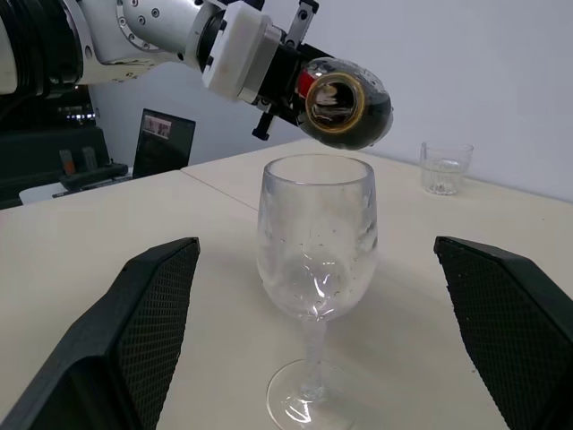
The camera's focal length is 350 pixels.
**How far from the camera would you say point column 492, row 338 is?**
Roughly 3.0 inches from the viewpoint.

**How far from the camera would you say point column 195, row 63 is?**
Roughly 10.0 inches from the viewpoint.

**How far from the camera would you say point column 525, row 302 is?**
Roughly 2.6 inches from the viewpoint.

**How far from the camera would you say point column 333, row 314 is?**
Roughly 7.9 inches from the viewpoint.

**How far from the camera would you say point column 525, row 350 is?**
Roughly 2.6 inches from the viewpoint.

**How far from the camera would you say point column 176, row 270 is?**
Roughly 3.3 inches from the viewpoint.

